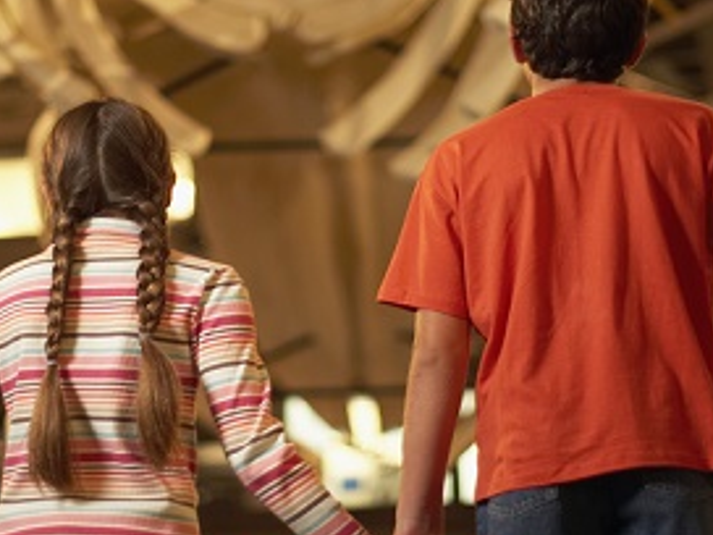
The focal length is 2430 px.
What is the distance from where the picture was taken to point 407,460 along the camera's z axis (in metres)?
2.68

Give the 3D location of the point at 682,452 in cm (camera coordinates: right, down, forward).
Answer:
(33, 19, 245)

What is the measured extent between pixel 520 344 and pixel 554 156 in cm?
22

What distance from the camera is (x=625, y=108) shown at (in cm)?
265

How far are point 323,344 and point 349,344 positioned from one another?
3.5 inches

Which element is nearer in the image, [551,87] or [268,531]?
[551,87]

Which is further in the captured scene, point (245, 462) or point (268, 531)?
point (268, 531)

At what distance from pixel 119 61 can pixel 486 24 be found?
2.92 ft

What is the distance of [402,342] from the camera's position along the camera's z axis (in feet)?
27.1

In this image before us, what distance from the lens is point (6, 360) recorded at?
278 cm

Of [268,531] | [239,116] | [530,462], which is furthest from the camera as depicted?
[268,531]

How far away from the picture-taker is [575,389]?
8.20 feet

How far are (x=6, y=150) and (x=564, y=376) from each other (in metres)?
7.86

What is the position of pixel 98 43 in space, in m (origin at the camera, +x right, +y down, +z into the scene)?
(-0.62, -0.54, 5.89)

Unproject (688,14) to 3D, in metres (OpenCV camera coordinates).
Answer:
(1.50, -1.15, 11.04)

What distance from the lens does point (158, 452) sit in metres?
2.65

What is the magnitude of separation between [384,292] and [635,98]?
1.15 ft

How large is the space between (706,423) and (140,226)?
2.32 ft

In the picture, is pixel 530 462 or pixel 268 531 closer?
pixel 530 462

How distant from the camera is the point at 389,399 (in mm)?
7936

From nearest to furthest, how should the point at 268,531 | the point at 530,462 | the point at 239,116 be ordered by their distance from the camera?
the point at 530,462, the point at 239,116, the point at 268,531

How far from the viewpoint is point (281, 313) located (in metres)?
7.92

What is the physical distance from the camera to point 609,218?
2.59m
